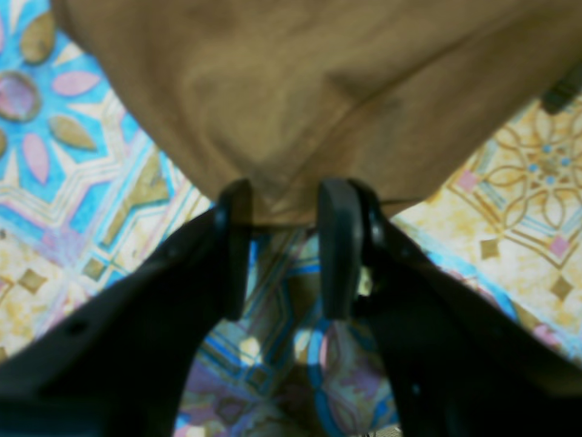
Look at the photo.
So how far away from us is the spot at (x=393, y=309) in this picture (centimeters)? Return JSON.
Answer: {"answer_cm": 8.4}
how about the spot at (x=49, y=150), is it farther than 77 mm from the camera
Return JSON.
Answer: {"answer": true}
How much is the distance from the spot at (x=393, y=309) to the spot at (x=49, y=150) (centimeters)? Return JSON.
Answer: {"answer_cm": 13.0}
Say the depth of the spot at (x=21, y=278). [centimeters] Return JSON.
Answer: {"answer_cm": 12.6}
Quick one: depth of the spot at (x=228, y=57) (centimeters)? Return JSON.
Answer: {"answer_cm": 11.7}
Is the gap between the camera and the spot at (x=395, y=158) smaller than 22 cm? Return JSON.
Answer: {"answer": true}
